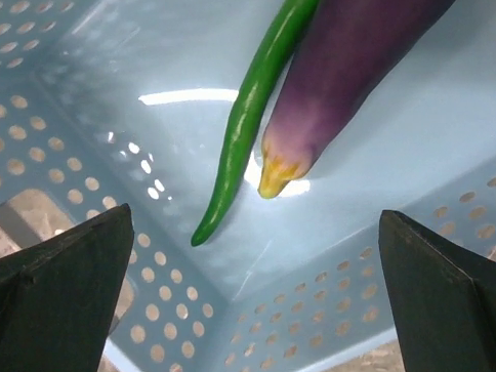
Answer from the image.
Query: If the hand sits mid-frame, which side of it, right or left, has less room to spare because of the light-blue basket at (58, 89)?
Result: left
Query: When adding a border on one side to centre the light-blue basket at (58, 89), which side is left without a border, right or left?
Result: right
